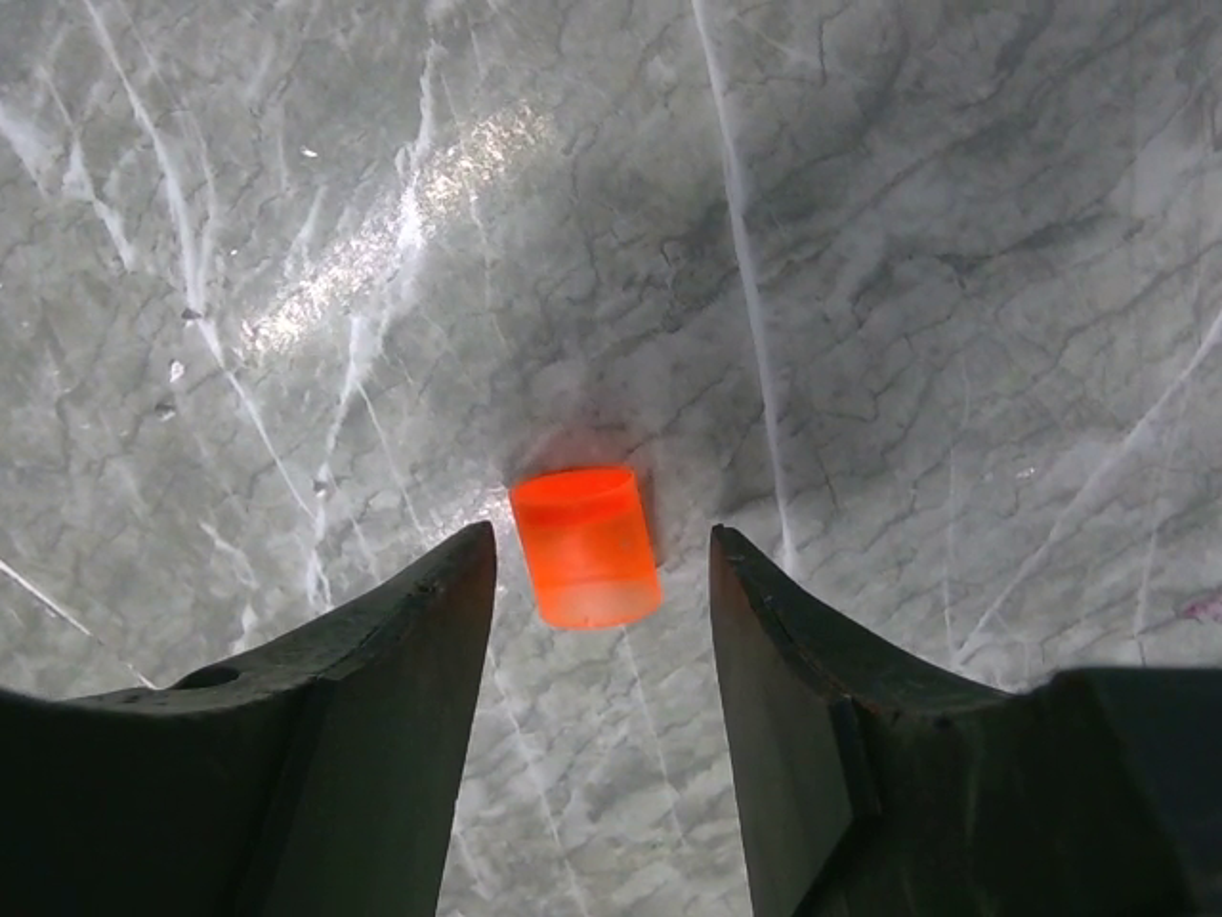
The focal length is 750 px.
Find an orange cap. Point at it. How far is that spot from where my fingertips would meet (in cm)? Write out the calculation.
Where the fingertips would meet: at (599, 549), depth ≈ 14.9 cm
Orange cap: at (583, 533), depth ≈ 14.8 cm
Ahead = object depth − fingertip depth = 14.8 − 14.9 = -0.1 cm
Right of the fingertips ≈ -0.3 cm
Down from the fingertips ≈ -0.3 cm
Distance = √(ahead² + right² + down²) = √((-0.1)² + (-0.3)² + (-0.3)²) = 0.4 cm
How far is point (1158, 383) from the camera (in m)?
0.140
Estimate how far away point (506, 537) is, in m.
0.167
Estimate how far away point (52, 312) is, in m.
0.150
